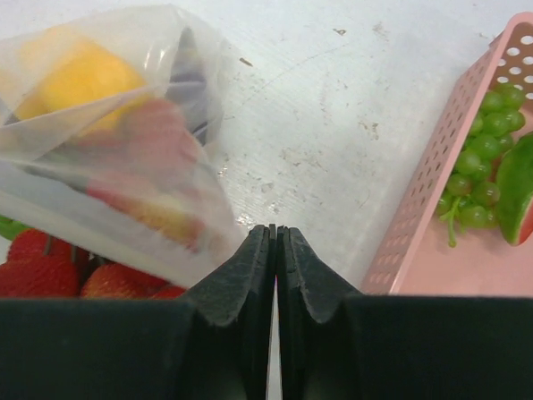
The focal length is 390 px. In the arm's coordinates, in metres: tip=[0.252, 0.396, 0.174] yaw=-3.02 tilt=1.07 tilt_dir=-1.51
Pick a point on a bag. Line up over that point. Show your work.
Bag: at (65, 115)
Where the gripper would land: (274, 232)
Error right in the picture ≈ -0.118 m
Error up in the picture ≈ 0.074 m
Picture right, in the arm's axes = (cos(yaw), sin(yaw)) = (cos(-3.02), sin(-3.02)) = (-0.993, -0.121)
Picture up, in the arm's axes = (-sin(yaw), cos(yaw)) = (0.121, -0.993)
Move = error right * picture right + error up * picture up = -0.118 * (-0.993, -0.121) + 0.074 * (0.121, -0.993) = (0.126, -0.059) m
New position = tip + move = (0.252, 0.396) + (0.126, -0.059) = (0.378, 0.337) m
Distance to move = sqrt(0.126^2 + (-0.059)^2) = 0.139 m
Lined up before moving (within 0.02 m)? 0.139 >= 0.02, so no
